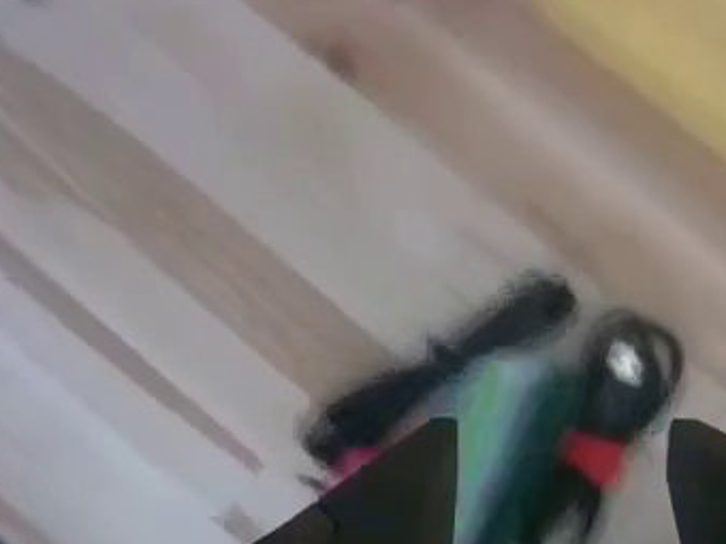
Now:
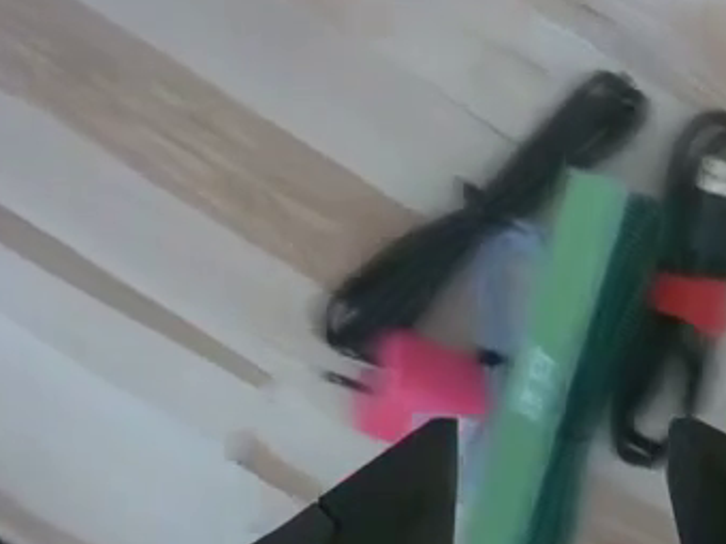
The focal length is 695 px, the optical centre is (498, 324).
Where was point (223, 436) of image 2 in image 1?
[217, 504]
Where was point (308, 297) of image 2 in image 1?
[299, 407]
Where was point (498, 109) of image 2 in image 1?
[464, 281]
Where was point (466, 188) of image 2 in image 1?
[435, 347]
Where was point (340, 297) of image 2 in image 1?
[324, 416]
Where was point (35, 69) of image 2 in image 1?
[116, 201]
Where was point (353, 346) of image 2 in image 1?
[326, 458]
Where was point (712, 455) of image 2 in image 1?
on the gripper
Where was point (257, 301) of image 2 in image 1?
[258, 402]
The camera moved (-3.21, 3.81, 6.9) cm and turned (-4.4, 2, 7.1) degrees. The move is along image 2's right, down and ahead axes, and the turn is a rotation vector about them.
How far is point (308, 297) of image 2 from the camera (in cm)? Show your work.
Match in image 1: (299, 407)
Lens distortion: small
Corrected for the turn = (299, 407) rotated by (4.4, -2, -7.1) degrees = (283, 379)
Shift in y = 379 − 297 = 82 px
Pixels from centre = 379 − 324 = 55 px
Depth = (focal length × move down − pixels from centre × move ahead) / shift = (695 × 3.81 − 55 × 6.9) / 82 = (2647.95 − 379.5) / 82 = 2268.45 / 82 = 27.7 cm
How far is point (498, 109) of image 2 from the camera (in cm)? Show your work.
Match in image 1: (464, 281)
Lens distortion: small
Corrected for the turn = (464, 281) rotated by (4.4, -2, -7.1) degrees = (431, 233)
Shift in y = 233 − 109 = 124 px
Pixels from centre = 233 − 324 = -91 px
Depth = (focal length × move down − pixels from centre × move ahead) / shift = (695 × 3.81 − (-91) × 6.9) / 124 = (2647.95 − (-627.9)) / 124 = 3275.85 / 124 = 26.4 cm
